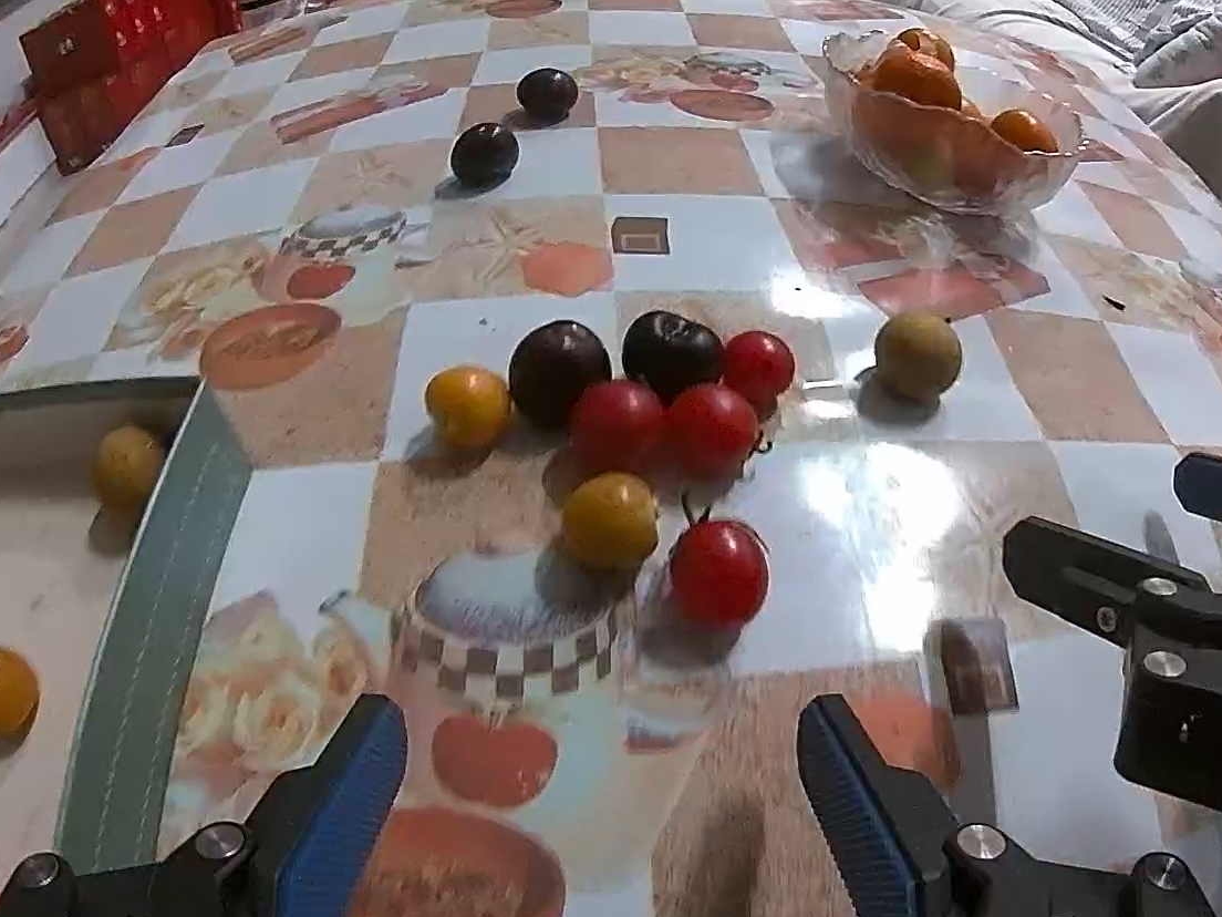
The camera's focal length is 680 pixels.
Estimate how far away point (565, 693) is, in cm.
14.5
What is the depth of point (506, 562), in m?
0.16
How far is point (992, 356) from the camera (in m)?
0.20
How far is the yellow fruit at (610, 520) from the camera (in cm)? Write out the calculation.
Actual span ≈ 2.1 cm
Endpoints: (610, 473), (610, 568)
Apparent span = 568 − 473 = 95 px
Distance from the camera = focal length × actual span / apparent span = 680 × 2.1 / 95 = 15.0 cm
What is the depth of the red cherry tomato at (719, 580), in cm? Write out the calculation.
Actual span ≈ 2.2 cm
Endpoints: (719, 521), (719, 626)
Apparent span = 626 − 521 = 105 px
Distance from the camera = focal length × actual span / apparent span = 680 × 2.2 / 105 = 14.2 cm
